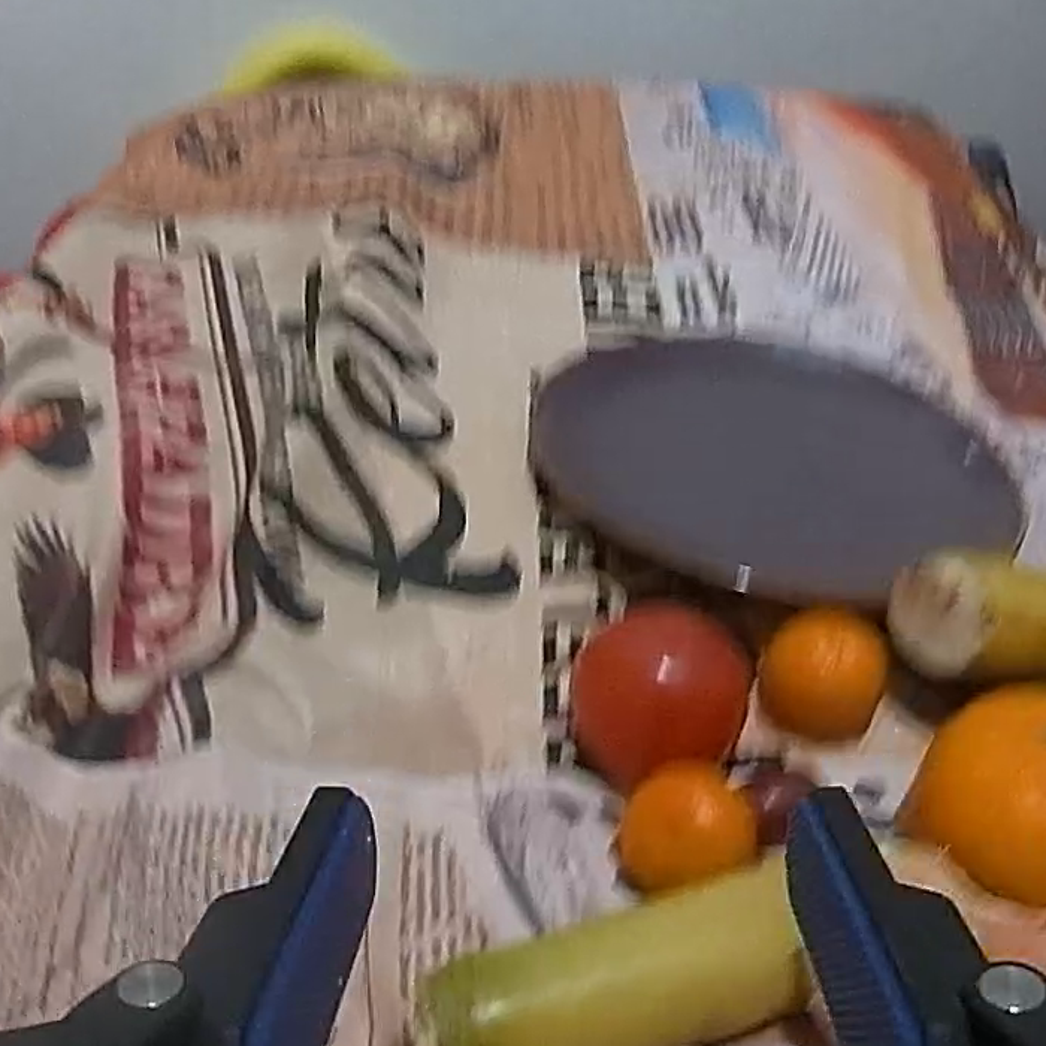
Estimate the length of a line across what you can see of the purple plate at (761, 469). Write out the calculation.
True size: about 18.8 cm
Edges: (532, 421), (1022, 526)
Size in pixels = sqrt((1022 - 532)^2 + (526 - 421)^2) = 501 px
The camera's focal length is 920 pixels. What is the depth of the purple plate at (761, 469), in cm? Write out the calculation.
Depth = focal length * true size / size in pixels = 920 * 18.8 / 501 = 34.5 cm
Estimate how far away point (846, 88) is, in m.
1.382
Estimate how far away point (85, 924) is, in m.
0.198
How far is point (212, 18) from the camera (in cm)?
105.0
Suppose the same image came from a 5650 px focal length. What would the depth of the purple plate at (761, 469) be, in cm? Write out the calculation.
Depth = focal length * true size / size in pixels = 5650 * 18.8 / 501 = 212.0 cm
